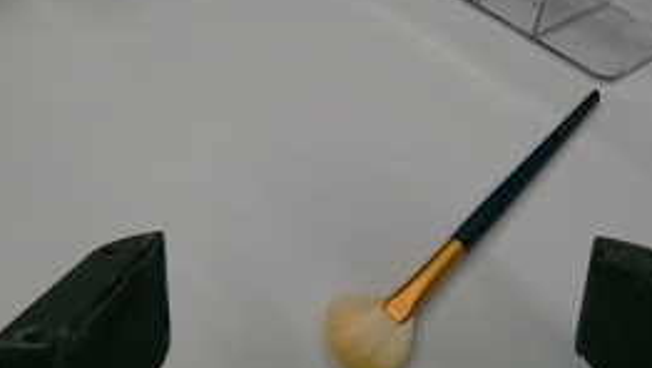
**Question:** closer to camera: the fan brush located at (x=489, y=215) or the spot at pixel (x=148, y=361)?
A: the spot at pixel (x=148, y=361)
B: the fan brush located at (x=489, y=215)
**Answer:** A

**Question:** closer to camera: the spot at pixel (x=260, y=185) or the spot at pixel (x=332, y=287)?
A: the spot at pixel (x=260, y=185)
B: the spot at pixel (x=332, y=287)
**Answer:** B

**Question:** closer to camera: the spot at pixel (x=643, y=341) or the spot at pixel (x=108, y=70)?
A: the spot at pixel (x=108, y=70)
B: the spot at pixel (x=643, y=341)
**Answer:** B

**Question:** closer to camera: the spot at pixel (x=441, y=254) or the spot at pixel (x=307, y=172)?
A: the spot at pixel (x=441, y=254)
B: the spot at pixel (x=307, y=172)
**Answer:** A

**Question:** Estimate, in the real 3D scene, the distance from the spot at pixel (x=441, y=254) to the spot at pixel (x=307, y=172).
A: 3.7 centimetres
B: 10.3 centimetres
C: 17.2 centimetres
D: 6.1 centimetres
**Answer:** D

